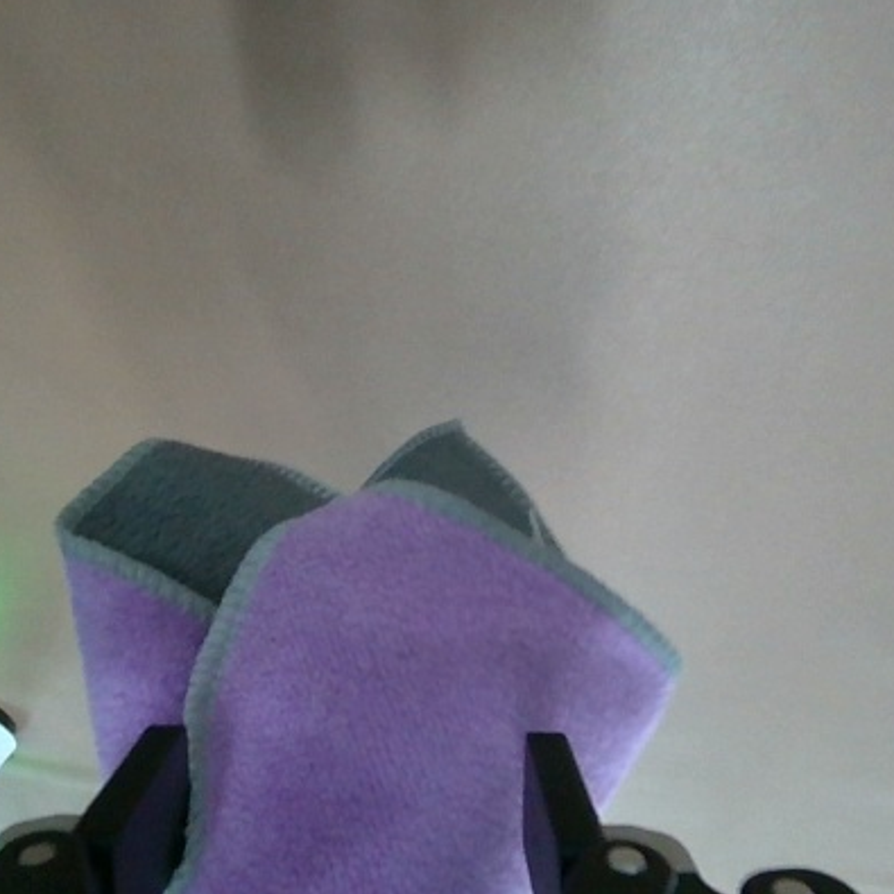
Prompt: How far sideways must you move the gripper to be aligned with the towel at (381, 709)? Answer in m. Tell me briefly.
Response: Close to 0.005 metres to the right.

